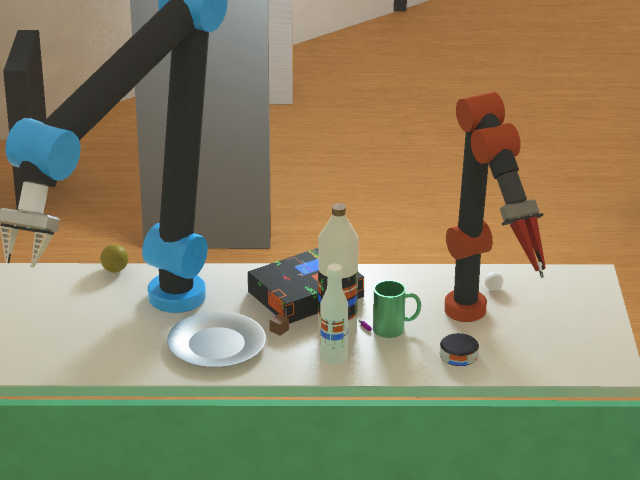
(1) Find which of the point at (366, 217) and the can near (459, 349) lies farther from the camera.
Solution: the point at (366, 217)
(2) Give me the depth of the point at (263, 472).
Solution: 11.5 feet
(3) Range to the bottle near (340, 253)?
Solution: 12.6 feet
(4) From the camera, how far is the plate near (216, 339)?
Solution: 12.9 feet
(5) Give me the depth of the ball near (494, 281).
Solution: 13.4 feet
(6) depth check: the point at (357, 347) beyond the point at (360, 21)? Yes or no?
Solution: no
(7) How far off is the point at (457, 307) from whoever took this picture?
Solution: 13.1 feet
